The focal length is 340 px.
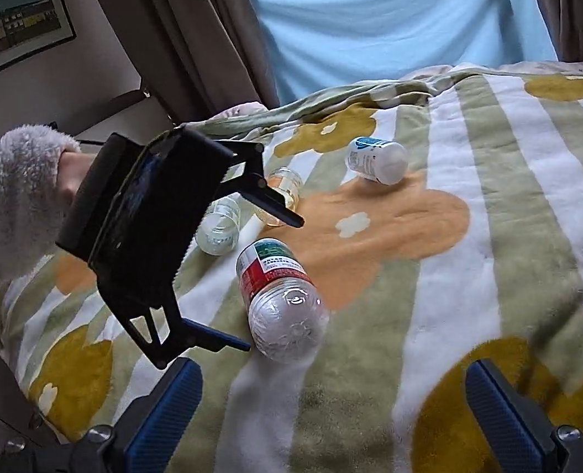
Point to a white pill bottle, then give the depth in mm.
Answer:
(378, 160), 429 mm

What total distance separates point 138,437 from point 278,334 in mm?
174

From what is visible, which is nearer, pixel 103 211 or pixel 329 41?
pixel 103 211

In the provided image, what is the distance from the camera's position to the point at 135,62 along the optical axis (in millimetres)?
1242

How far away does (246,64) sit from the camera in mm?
1167

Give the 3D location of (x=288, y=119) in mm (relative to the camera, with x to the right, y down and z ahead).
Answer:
(-14, -322, 898)

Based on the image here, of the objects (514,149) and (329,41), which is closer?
(514,149)

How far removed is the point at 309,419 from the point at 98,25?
1.69 m

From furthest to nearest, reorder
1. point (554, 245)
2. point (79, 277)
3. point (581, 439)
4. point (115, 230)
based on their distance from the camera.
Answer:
point (79, 277)
point (554, 245)
point (115, 230)
point (581, 439)

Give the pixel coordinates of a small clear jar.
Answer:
[220,226]

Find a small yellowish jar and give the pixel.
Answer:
[284, 193]

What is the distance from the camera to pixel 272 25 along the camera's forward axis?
117.4cm

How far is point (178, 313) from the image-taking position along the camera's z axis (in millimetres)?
215

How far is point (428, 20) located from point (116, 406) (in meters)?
1.33

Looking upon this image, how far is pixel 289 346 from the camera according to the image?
0.25 metres

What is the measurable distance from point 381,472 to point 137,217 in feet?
0.62

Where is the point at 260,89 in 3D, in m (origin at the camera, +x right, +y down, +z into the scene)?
(-0.130, -0.570, 1.231)

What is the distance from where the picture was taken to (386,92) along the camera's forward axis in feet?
2.34

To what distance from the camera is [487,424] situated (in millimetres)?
80

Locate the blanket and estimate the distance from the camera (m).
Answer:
(552, 251), 0.217 m

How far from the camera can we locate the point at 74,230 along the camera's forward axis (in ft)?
0.56
